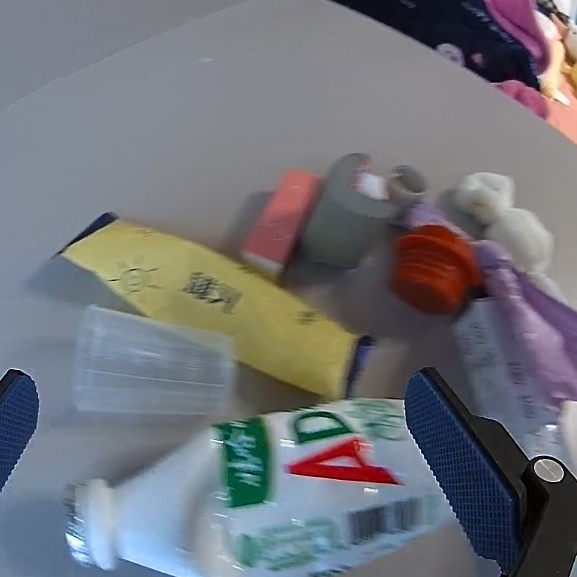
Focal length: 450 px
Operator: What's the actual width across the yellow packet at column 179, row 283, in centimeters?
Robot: ~3.4cm
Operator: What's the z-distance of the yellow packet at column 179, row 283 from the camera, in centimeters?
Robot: ~19.6cm
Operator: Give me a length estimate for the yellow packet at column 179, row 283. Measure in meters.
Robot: ~0.138m
